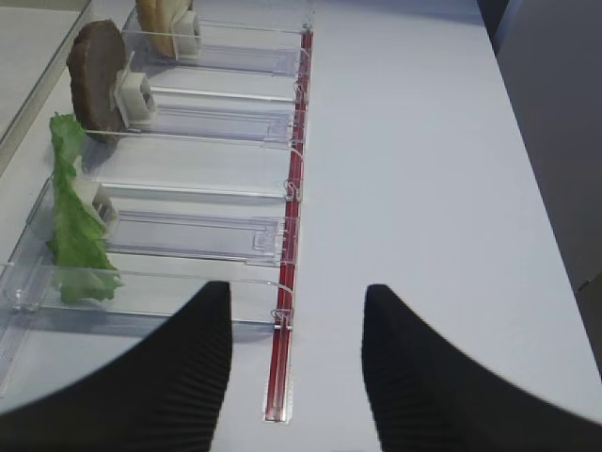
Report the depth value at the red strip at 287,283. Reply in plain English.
Close to 0.318 meters.
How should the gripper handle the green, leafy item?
It should grasp the item gently by the white block attached to it, so that the leafy part is not bent or torn.
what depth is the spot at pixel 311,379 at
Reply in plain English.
It's about 0.281 meters away.
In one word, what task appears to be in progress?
Sorting
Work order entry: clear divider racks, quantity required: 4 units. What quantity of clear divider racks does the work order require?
The work order requires 4 units.
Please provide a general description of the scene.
A clear rack with several compartments stands on a white surface, with a red strip running along one side of it. Items resembling burger ingredients, including a green leafy piece and a brown patty, are held at the left of the rack. Two dark gripper fingers are visible at the bottom of the image.
